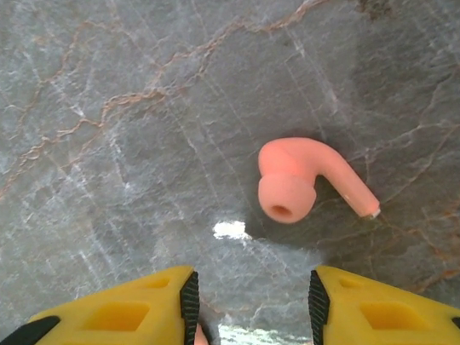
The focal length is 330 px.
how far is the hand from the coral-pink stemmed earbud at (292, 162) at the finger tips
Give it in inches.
1.4 inches
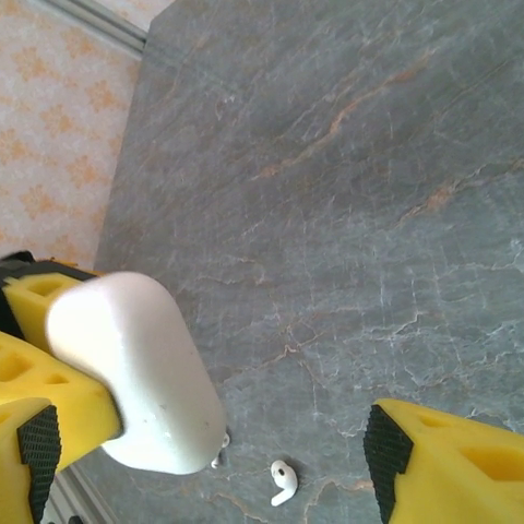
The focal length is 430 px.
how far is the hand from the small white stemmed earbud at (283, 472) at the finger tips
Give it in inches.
9.6 inches
